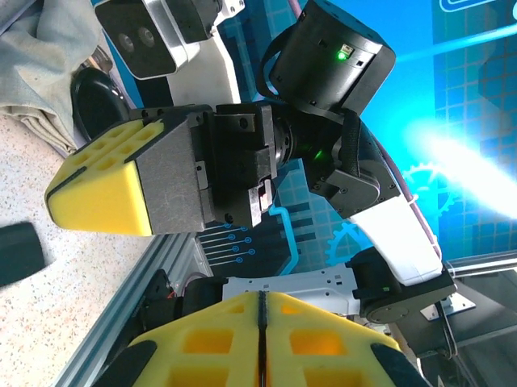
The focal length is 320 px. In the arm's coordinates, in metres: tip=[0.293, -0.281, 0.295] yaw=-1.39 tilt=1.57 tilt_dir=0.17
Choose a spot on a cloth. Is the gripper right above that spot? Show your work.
Cloth: pixel (44, 47)
Going straight down, the gripper lands: left of the image
Error right in the image ≈ -0.122 m (measured in the arm's xy plane; from this camera angle, the point appears right of the landing spot)
Error up in the image ≈ 0.323 m
Image right, in the arm's axes = (cos(yaw), sin(yaw)) = (cos(-1.39), sin(-1.39)) = (0.180, -0.984)
Image up, in the arm's axes = (-sin(yaw), cos(yaw)) = (0.984, 0.180)
Move = error right × image right + error up × image up = -0.122 × (0.180, -0.984) + 0.323 × (0.984, 0.180) = (0.296, 0.178) m
Target = tip + move = (0.293, -0.281) + (0.296, 0.178) = (0.589, -0.103) m
Distance to move = √(0.296² + 0.178²) = 0.345 m
Lined up (within 0.02 m)? 0.345 ≥ 0.02, so no
